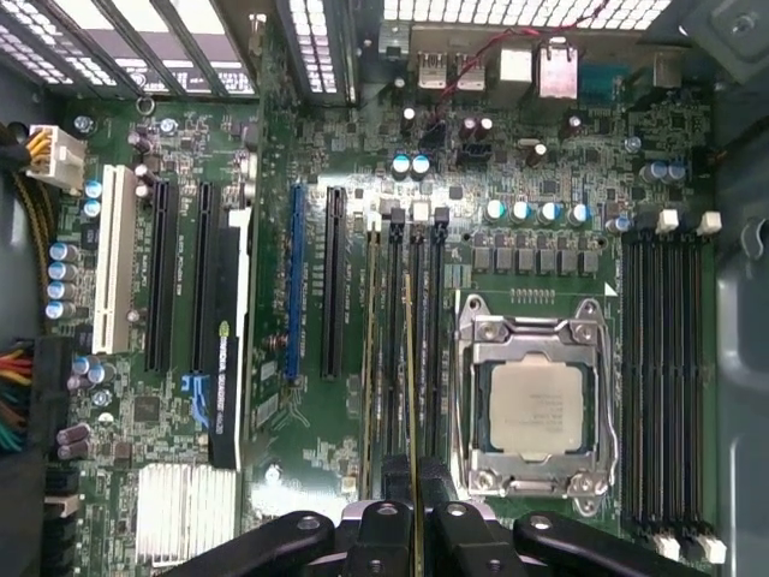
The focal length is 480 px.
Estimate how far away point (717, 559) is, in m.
0.20
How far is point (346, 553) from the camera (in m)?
0.10
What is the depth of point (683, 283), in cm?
22.9
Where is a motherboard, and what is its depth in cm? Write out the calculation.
Position in the image: (487, 273)
Edges: (55, 328), (713, 301)
Size in the image = sqrt((713 - 55)**2 + (328 - 301)**2) = 659 px
Physical size ~ 31.6 cm
Depth = focal length * physical size / size in the image = 480 * 31.6 / 659 = 23.0 cm
